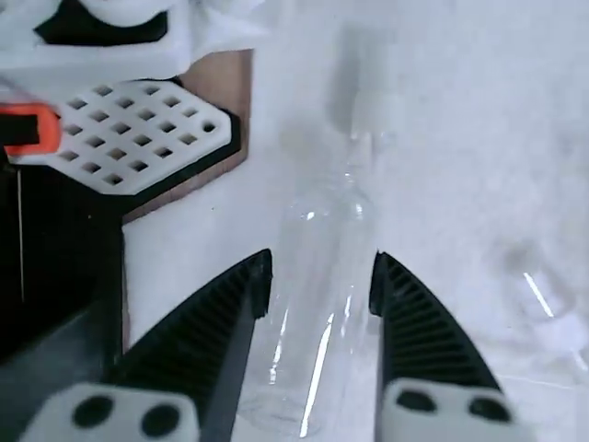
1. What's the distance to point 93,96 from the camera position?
0.17 metres or so.
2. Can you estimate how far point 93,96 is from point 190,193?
0.05 metres
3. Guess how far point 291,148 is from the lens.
Somewhere near 0.19 metres.
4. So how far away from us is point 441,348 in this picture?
About 0.09 metres from the camera.
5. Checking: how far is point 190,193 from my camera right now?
It's 0.18 metres away.
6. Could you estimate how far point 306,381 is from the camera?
Somewhere near 0.19 metres.
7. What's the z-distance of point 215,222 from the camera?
It's 0.18 metres away.
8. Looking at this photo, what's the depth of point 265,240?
The depth is 0.19 metres.
